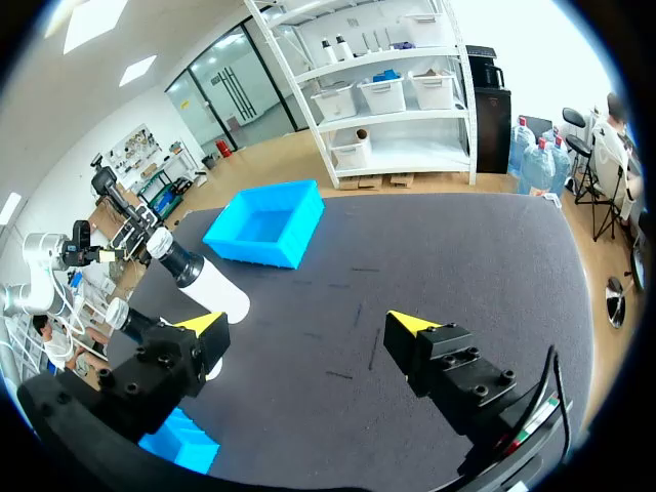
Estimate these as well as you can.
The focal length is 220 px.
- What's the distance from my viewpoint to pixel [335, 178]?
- 1750 millimeters
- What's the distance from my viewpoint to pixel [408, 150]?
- 1537 millimeters
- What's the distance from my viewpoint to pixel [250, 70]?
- 2644 millimeters
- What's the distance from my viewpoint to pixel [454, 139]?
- 1418 millimeters
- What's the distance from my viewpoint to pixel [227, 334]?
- 99 millimeters
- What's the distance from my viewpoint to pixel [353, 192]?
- 1726 millimeters
